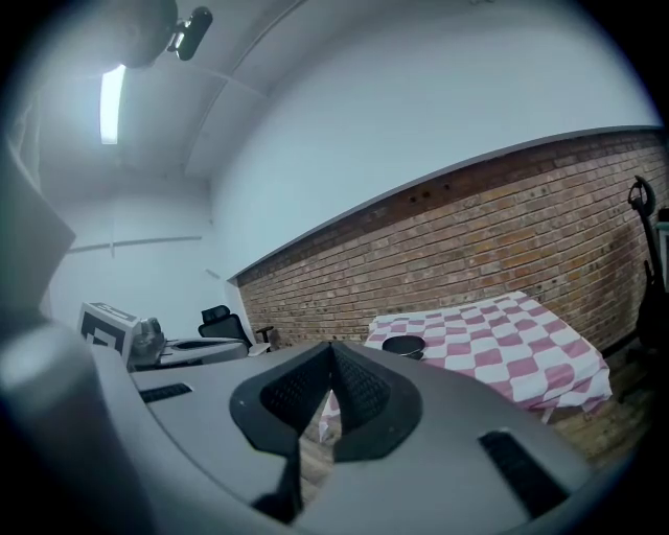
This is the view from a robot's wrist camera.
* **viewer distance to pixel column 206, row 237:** 195.8 centimeters
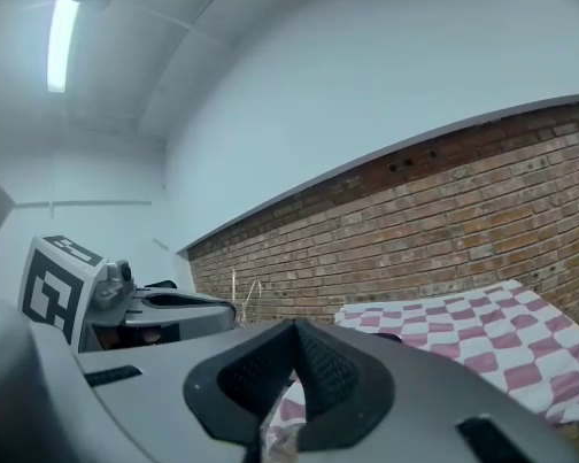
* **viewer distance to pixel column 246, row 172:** 108.1 centimeters
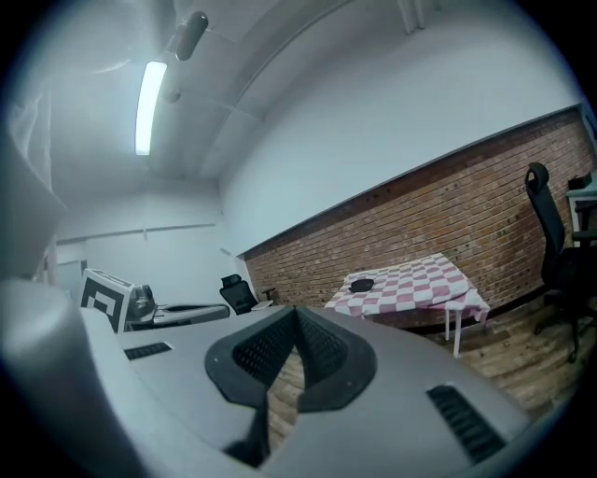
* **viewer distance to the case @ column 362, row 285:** 86.2 centimeters
